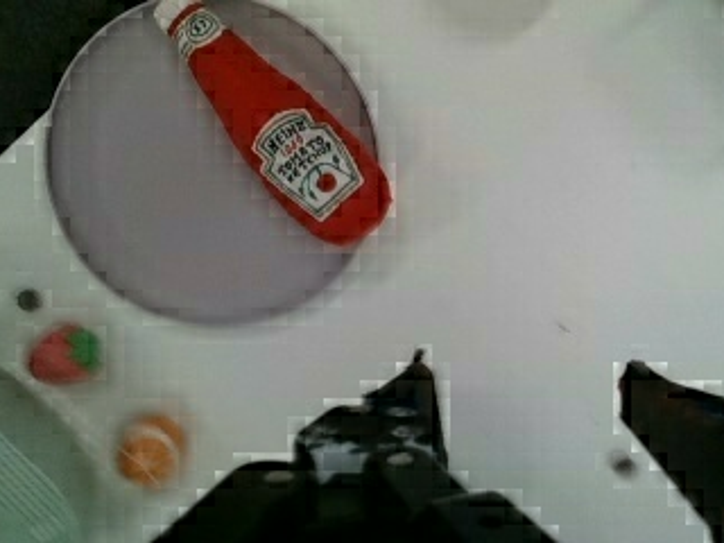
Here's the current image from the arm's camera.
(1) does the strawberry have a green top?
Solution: yes, it does
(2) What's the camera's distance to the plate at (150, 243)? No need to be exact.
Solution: 54 cm.
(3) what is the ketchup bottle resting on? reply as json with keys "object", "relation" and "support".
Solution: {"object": "ketchup bottle", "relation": "on", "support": "round grey plate"}
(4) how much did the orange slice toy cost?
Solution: i can't tell its price from a photo.
